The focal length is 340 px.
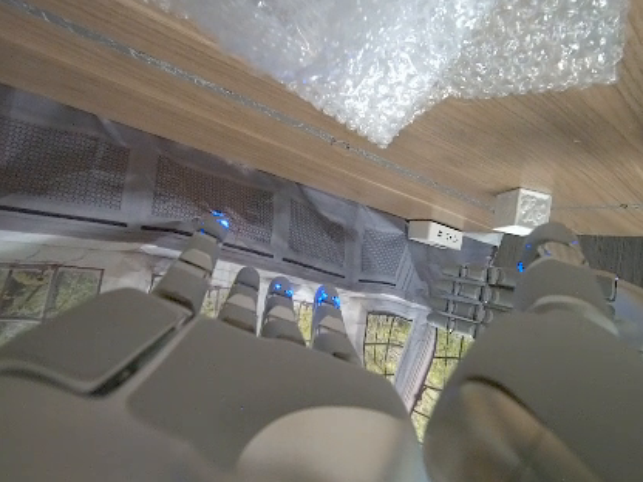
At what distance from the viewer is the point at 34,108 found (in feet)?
1.63

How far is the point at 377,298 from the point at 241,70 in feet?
2.06

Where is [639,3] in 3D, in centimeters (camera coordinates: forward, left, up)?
(18.2, -16.4, 11.3)

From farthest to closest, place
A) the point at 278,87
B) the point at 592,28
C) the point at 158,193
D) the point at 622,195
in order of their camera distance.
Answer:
the point at 158,193, the point at 622,195, the point at 278,87, the point at 592,28

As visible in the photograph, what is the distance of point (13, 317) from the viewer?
1.431 ft

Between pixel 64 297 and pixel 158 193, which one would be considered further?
pixel 158 193

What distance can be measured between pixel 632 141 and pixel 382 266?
57.4 cm

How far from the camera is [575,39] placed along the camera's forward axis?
0.20 metres

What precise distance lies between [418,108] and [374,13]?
73 mm

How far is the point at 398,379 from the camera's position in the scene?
2.948 ft

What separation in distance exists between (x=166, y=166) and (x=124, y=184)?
0.07m

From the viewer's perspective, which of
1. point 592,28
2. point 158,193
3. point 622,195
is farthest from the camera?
point 158,193

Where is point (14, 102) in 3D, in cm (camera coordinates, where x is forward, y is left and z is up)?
(48.8, 42.3, 17.5)

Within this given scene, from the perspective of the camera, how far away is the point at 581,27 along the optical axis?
188 millimetres

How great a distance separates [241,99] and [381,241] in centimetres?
54.7

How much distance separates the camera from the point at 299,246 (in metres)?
0.69

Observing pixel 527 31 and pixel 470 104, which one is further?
pixel 470 104

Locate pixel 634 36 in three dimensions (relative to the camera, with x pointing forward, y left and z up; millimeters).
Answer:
(202, -180, 108)

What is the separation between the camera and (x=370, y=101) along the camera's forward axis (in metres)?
0.24

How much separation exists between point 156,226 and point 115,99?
6.72 inches

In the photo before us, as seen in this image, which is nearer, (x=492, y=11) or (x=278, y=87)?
(x=492, y=11)

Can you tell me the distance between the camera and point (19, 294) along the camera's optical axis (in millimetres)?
451

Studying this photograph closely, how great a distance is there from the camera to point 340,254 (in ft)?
2.52
